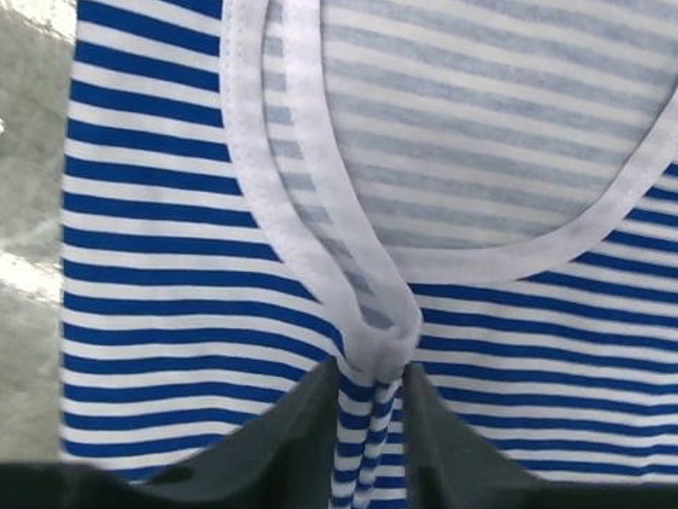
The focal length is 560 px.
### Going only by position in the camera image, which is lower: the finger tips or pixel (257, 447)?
pixel (257, 447)

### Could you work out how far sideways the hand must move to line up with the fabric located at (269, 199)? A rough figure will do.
left: 3 cm

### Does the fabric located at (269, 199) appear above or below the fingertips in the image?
above

